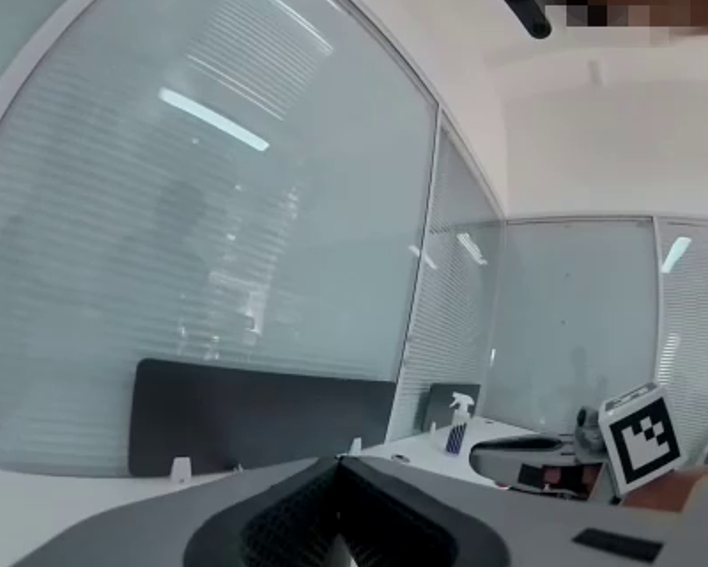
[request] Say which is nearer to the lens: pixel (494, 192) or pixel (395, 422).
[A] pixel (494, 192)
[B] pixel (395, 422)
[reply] B
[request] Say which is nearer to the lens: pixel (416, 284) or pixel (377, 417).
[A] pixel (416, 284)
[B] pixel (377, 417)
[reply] B
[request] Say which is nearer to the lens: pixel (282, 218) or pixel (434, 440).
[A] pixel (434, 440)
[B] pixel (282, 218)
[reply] B
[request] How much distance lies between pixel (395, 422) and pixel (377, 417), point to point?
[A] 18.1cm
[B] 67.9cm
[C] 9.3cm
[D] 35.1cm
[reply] A
